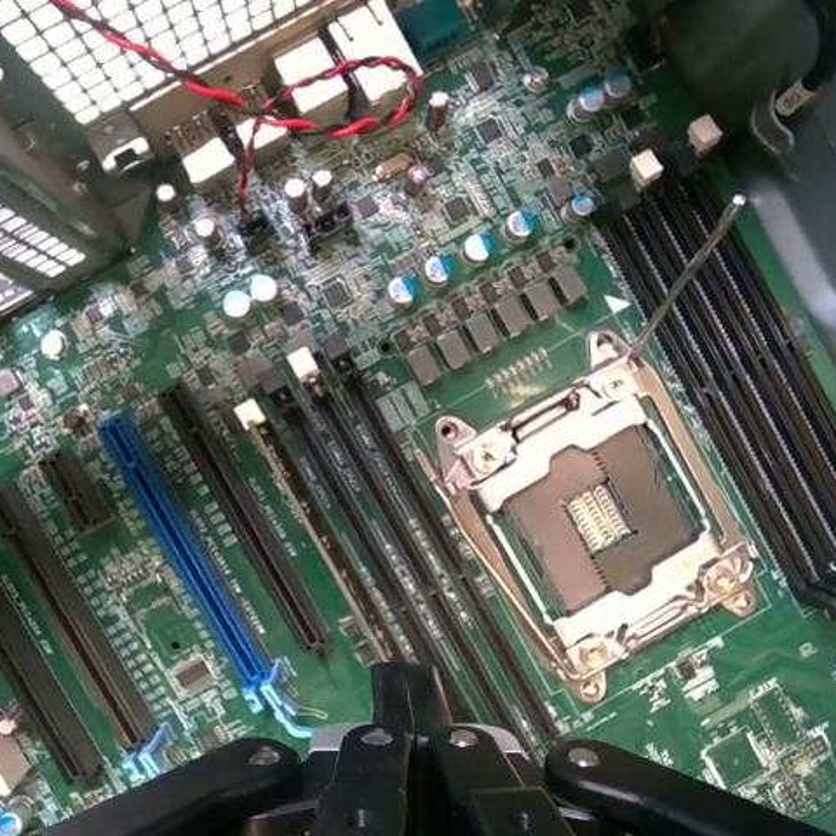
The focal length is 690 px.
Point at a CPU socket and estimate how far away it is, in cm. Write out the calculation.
Pixel: (589, 504)
Edge pixels: (533, 406), (665, 632)
Apparent span = √((665 - 533)² + (632 - 406)²) = 262 px
Actual span ≈ 8.3 cm
Depth = focal length × actual span / apparent span = 690 × 8.3 / 262 = 21.9 cm
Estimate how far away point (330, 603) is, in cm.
21.6
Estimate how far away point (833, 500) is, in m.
0.216
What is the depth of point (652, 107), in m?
0.216
